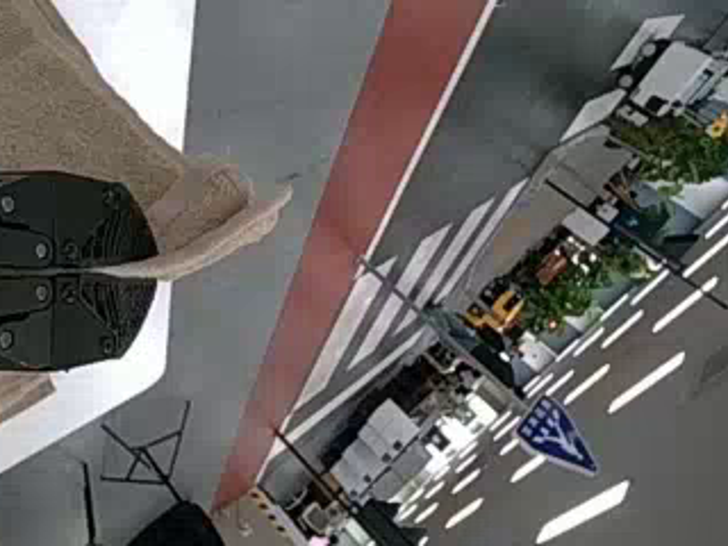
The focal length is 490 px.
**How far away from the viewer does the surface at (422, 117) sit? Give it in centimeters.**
~295.0cm

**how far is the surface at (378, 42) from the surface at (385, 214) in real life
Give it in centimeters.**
~153.7cm

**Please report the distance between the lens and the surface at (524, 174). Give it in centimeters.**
~588.3cm

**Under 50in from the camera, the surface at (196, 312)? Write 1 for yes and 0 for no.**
0

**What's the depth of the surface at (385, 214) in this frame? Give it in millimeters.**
~3552mm

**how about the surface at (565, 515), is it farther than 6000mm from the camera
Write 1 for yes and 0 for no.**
0

